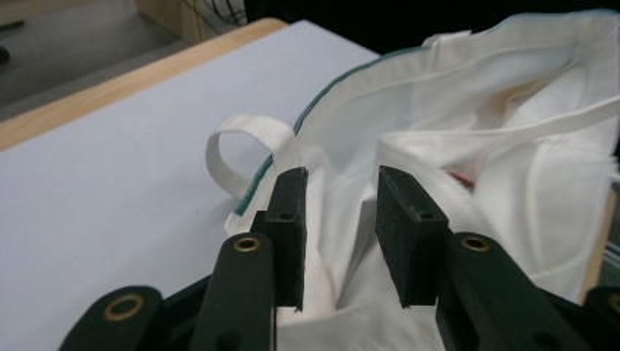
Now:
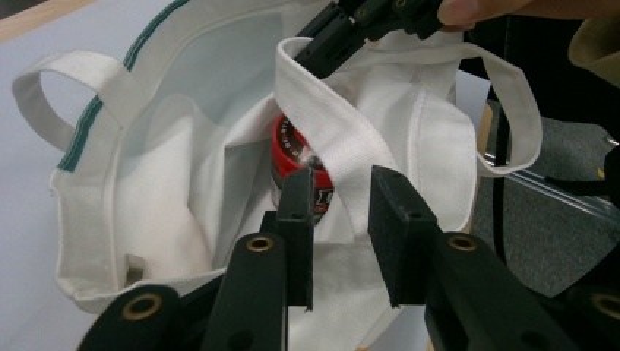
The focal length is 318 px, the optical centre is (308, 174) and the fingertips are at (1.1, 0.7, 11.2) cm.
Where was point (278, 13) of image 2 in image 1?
[411, 83]
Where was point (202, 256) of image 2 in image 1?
[328, 298]
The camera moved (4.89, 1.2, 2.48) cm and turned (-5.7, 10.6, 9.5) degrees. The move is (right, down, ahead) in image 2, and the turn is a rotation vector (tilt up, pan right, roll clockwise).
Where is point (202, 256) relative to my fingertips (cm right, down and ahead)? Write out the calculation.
In image 1: (328, 298)
Lens distortion: small
Corrected for the turn = (328, 298) rotated by (5.7, -10.6, -9.5) degrees = (287, 263)
Disparity in x = 287 - 202 = 85 px
Pixels from centre = 287 - 308 = -21 px
Depth = (focal length * move right - pixels from centre * move ahead) / disparity = (318 * 4.89 - (-21) * 2.48) / 85 = (1555.02 - (-52.08)) / 85 = 1607.1 / 85 = 18.9 cm
Right of the camera = (x - centre x) * depth / focal length = (202 - 308) * 18.9 / 318 = -6.3 cm
Down from the camera = (y - centre y) * depth / focal length = (256 - 174) * 18.9 / 318 = 4.9 cm
Offset = (right, down, depth) - fingertips = (-6.3, 4.9, 18.9) - (1.1, 0.7, 11.2) = (-7.4, 4.2, 7.7) cm
Would the fingertips close on that exact spot? no
